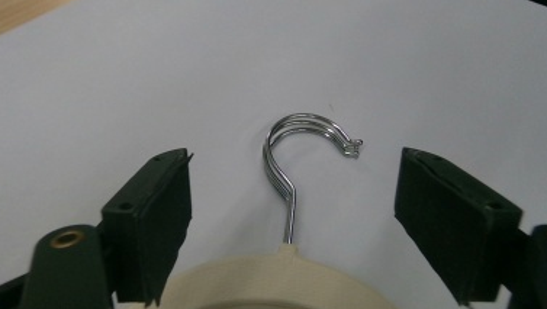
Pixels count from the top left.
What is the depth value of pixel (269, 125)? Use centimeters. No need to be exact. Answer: 19 cm
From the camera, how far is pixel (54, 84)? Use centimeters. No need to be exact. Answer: 20 cm
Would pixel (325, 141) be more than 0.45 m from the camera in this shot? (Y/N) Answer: N
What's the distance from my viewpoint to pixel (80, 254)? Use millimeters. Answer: 59 mm
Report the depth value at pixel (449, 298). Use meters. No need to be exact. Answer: 0.14 m
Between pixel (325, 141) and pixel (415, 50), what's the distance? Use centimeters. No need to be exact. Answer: 11 cm
